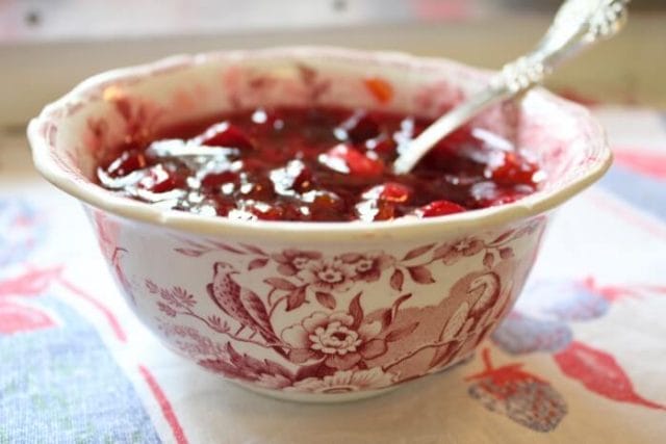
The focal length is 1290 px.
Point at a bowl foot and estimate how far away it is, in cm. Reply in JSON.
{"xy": [316, 395], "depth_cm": 36.6}
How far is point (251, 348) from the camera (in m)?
0.348
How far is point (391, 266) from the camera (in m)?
0.329
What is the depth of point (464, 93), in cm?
46.2
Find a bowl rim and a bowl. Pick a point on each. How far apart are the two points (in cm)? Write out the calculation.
Bowl rim: pixel (298, 229), depth ≈ 31.5 cm
Bowl: pixel (315, 268), depth ≈ 32.6 cm
Offset in the image plane ≈ 1.1 cm
Depth offset = 32.6 − 31.5 = 1.1 cm
Total distance = √(offset in the image plane² + depth offset²) = √(1.1² + 1.1²) = 1.6 cm
